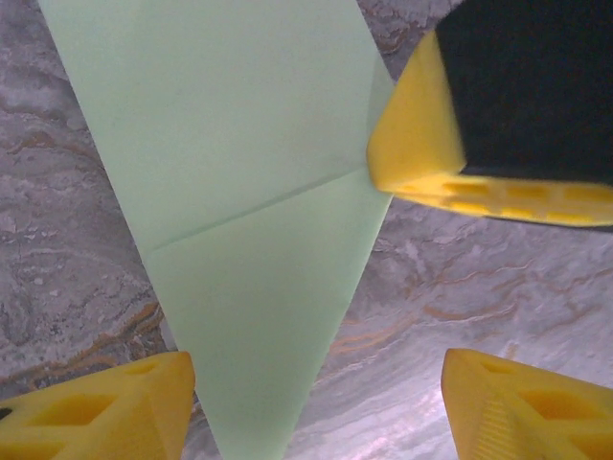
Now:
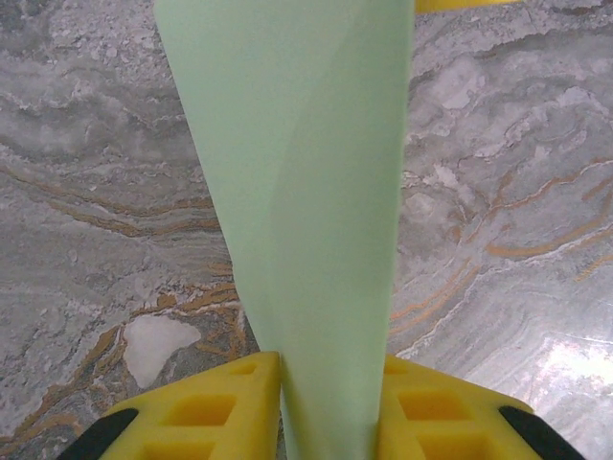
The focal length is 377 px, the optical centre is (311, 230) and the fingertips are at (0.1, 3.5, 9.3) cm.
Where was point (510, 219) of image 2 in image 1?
[444, 291]
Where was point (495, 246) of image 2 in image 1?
[429, 307]
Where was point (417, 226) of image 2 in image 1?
[383, 281]
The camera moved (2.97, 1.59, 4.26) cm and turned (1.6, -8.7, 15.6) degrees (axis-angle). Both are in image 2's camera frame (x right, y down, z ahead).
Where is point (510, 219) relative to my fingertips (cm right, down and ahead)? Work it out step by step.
Match in image 1: (444, 291)
Lens distortion: small
Corrected for the turn = (444, 291) rotated by (-1.6, 8.7, -15.6) degrees = (527, 257)
Parallax in y = 257 - 219 = 38 px
Pixels from centre = 257 - 230 = 27 px
Depth = (focal length · move down - pixels from centre · move ahead) / parallax = (377 · 1.59 - 27 · 4.26) / 38 = (599.43 - 115.02) / 38 = 484.41 / 38 = 12.7 cm
Right of the camera = (x - centre x) · depth / focal length = (510 - 311) · 12.7 / 377 = 6.7 cm
Down from the camera = (y - centre y) · depth / focal length = (219 - 230) · 12.7 / 377 = -0.4 cm
Offset = (right, down, depth) - fingertips = (6.7, -0.4, 12.7) - (0.1, 3.5, 9.3) = (6.6, -3.9, 3.4) cm
Would closing now pinch that exact spot? no
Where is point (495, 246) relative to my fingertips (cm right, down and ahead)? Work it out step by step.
Match in image 1: (429, 307)
Lens distortion: small
Corrected for the turn = (429, 307) rotated by (-1.6, 8.7, -15.6) degrees = (515, 278)
Parallax in y = 278 - 246 = 32 px
Pixels from centre = 278 - 230 = 48 px
Depth = (focal length · move down - pixels from centre · move ahead) / parallax = (377 · 1.59 - 48 · 4.26) / 32 = (599.43 - 204.48) / 32 = 394.95 / 32 = 12.3 cm
Right of the camera = (x - centre x) · depth / focal length = (495 - 311) · 12.3 / 377 = 6.0 cm
Down from the camera = (y - centre y) · depth / focal length = (246 - 230) · 12.3 / 377 = 0.5 cm
Offset = (right, down, depth) - fingertips = (6.0, 0.5, 12.3) - (0.1, 3.5, 9.3) = (5.9, -3.0, 3.0) cm
Would closing now pinch that exact spot? no
